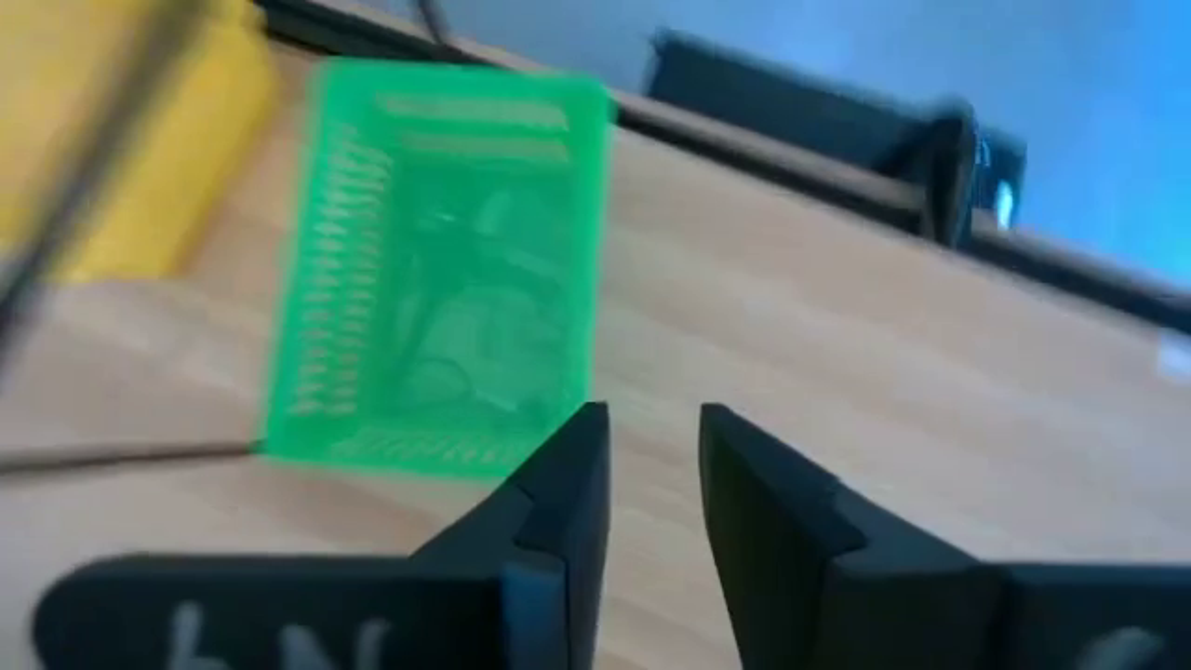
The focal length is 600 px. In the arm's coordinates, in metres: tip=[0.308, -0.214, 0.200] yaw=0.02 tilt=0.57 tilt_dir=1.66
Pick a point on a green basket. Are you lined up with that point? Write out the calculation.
Green basket: pixel (432, 365)
Going straight down, the gripper lands at: (628, 452)
Error right in the picture ≈ -0.093 m
Error up in the picture ≈ 0.041 m
Picture right, in the arm's axes = (cos(yaw), sin(yaw)) = (cos(0.02), sin(0.02)) = (1.000, 0.020)
Picture up, in the arm's axes = (-sin(yaw), cos(yaw)) = (-0.020, 1.000)
Move = error right · picture right + error up · picture up = -0.093 · (1.000, 0.020) + 0.041 · (-0.020, 1.000) = (-0.094, 0.039) m
New position = tip + move = (0.308, -0.214) + (-0.094, 0.039) = (0.214, -0.175) m
Distance to move = √((-0.094)² + 0.039²) = 0.102 m
Lined up (within 0.02 m)? 0.102 ≥ 0.02, so no
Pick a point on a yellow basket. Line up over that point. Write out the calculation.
Yellow basket: pixel (67, 38)
Going straight down, the gripper lands at: (628, 452)
Error right in the picture ≈ -0.300 m
Error up in the picture ≈ 0.220 m
Picture right, in the arm's axes = (cos(yaw), sin(yaw)) = (cos(0.02), sin(0.02)) = (1.000, 0.020)
Picture up, in the arm's axes = (-sin(yaw), cos(yaw)) = (-0.020, 1.000)
Move = error right · picture right + error up · picture up = -0.300 · (1.000, 0.020) + 0.220 · (-0.020, 1.000) = (-0.304, 0.214) m
New position = tip + move = (0.308, -0.214) + (-0.304, 0.214) = (0.004, 0.000) m
Distance to move = √((-0.304)² + 0.214²) = 0.372 m
Lined up before moving (within 0.02 m)? 0.372 ≥ 0.02, so no
